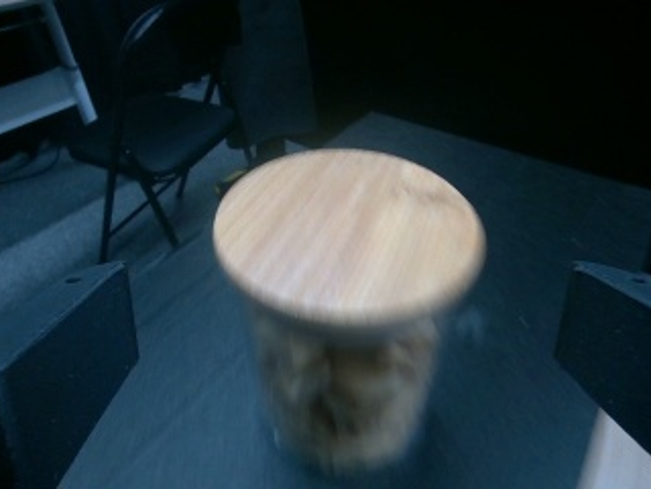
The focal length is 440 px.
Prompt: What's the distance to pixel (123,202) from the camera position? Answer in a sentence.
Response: The distance from the camera to pixel (123,202) is 157.7 centimetres.

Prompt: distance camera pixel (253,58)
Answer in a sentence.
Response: From where the picture was taken, pixel (253,58) is about 117.1 centimetres away.

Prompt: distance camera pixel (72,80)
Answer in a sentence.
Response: Measured from the camera, pixel (72,80) is 157.9 centimetres away.

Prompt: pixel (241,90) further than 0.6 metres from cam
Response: yep

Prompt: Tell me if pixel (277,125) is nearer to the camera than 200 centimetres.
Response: yep

